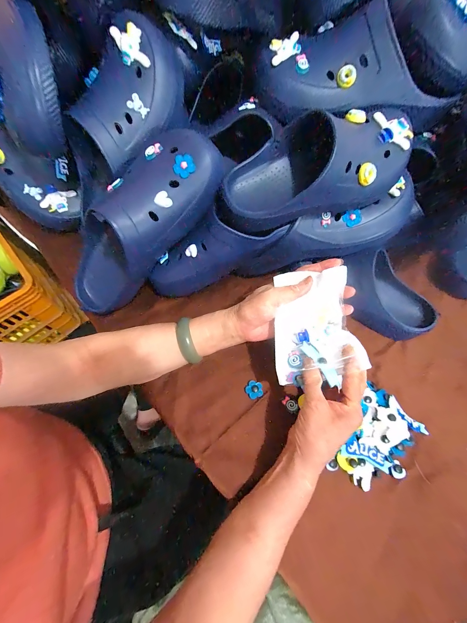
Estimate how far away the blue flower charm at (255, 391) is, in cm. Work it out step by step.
Opposite edges: (254, 380), (254, 400)
Physical size ≈ 3.0 cm
Apparent size = 400 − 380 = 20 px
Focal length ≈ 240 px
Distance = focal length × physical size / apparent size = 240 × 3.0 / 20 = 36.0 cm
